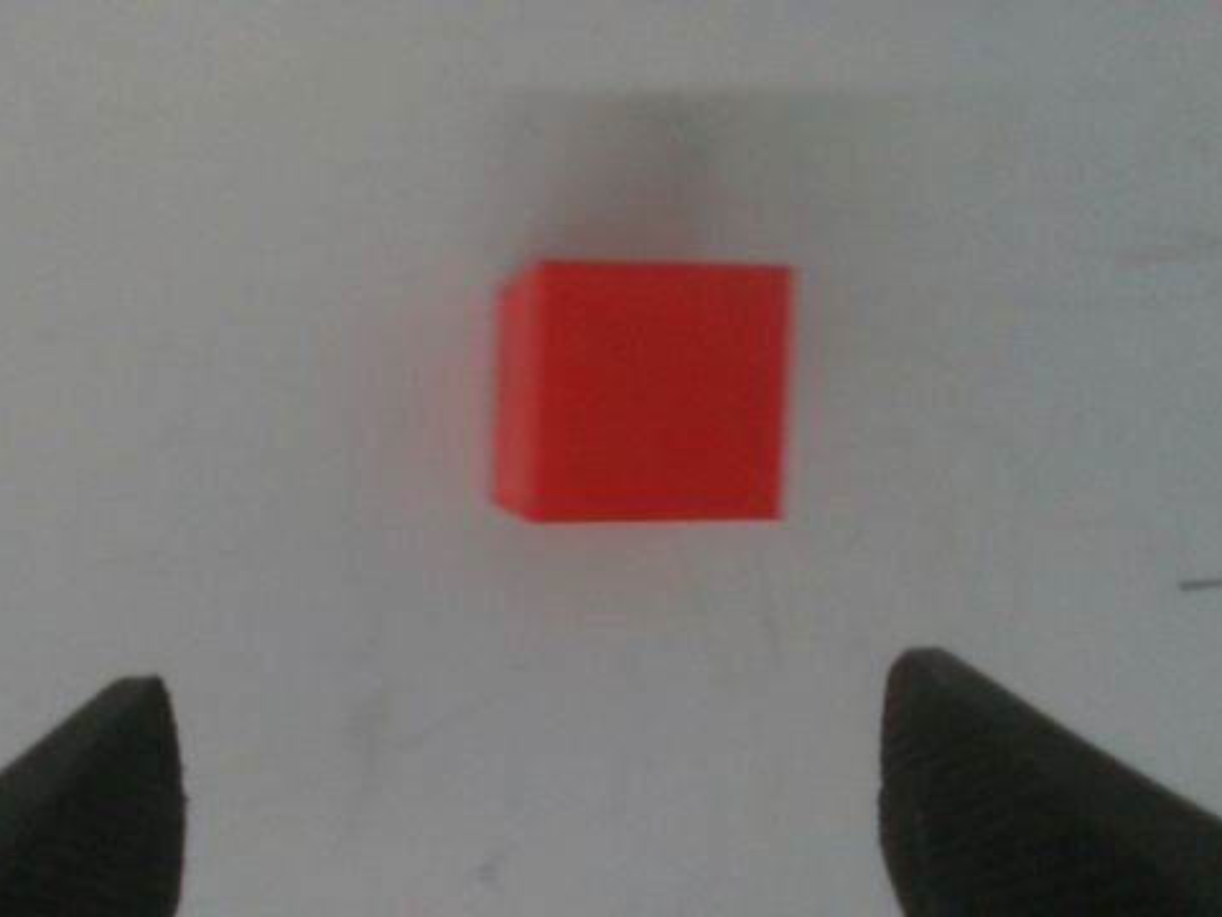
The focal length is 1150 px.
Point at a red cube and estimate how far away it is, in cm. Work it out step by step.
Location: (642, 345)
Edges: (498, 390), (783, 395)
Size in the image = sqrt((783 - 498)^2 + (395 - 390)^2) = 285 px
Actual size: about 6.0 cm
Depth = focal length * actual size / size in the image = 1150 * 6.0 / 285 = 24.2 cm
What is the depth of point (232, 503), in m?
0.248
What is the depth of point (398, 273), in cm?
25.3
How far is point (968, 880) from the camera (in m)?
0.101
